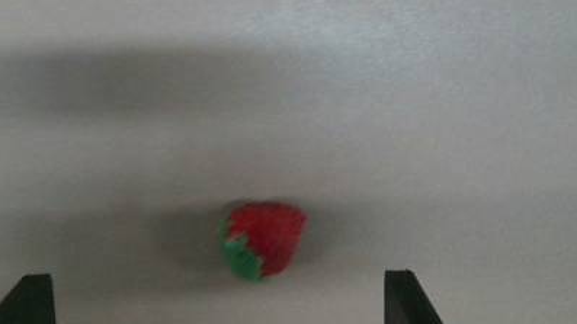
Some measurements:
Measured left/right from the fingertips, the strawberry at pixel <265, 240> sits 1.4 cm to the right.
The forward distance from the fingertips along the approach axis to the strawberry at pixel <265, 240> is 5.4 cm.
